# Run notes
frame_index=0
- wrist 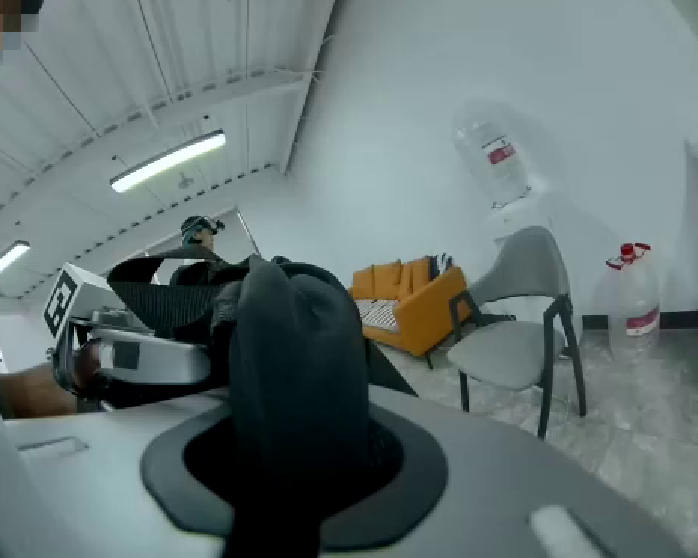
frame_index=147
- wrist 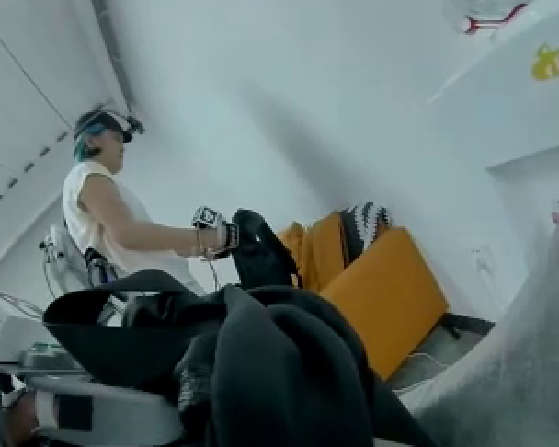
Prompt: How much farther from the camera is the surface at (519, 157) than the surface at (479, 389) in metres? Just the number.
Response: 0.07

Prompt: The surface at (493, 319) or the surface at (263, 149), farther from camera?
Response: surface at (263, 149)

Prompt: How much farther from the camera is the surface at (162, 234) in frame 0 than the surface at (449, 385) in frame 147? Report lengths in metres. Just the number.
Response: 2.48

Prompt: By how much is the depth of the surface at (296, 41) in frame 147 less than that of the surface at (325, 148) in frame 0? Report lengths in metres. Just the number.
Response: 1.62

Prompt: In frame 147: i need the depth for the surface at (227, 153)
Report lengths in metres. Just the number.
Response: 1.72

